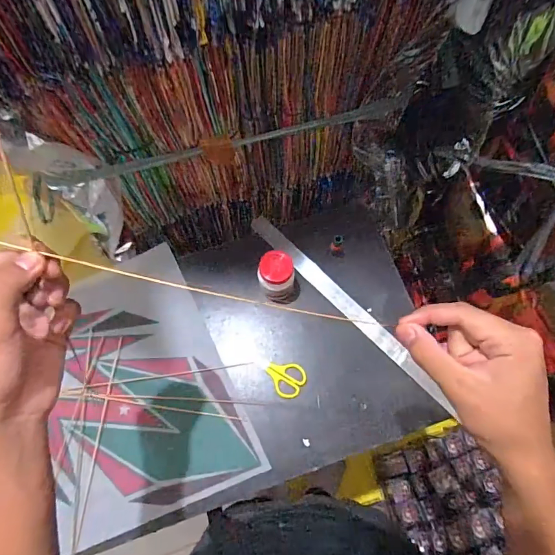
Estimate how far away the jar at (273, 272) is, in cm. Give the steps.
Edges: (276, 249), (276, 301)
Actual span ≈ 8.2 cm
Span in pixels = 301 - 249 = 52 px
Focal length ≈ 400 px
Depth = focal length · actual span / span in pixels = 400 · 8.2 / 52 = 63.1 cm
